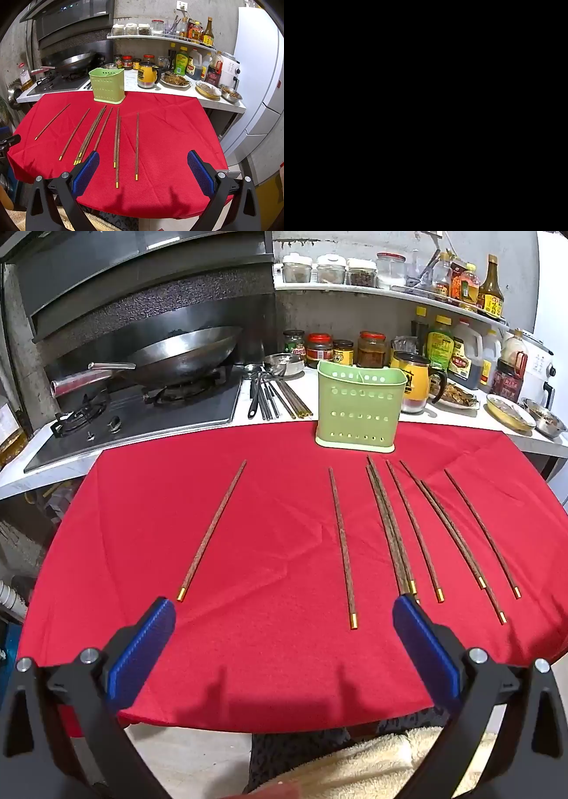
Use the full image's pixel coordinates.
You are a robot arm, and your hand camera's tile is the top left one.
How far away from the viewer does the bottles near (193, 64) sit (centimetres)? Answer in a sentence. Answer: The distance between the lens and the bottles near (193, 64) is 69.2 cm.
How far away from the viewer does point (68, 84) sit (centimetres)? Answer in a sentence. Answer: The distance between the lens and point (68, 84) is 59.0 cm.
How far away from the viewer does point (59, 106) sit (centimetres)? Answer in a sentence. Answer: The distance between the lens and point (59, 106) is 42.9 cm.
